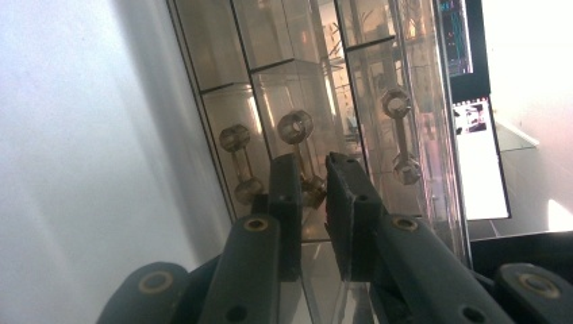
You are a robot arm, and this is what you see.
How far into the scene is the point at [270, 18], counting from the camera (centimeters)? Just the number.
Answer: 9.8
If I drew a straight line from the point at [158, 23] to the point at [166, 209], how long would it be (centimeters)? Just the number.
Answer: 7.7
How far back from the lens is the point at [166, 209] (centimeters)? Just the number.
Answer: 11.3
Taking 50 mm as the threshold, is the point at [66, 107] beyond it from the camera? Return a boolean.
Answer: True
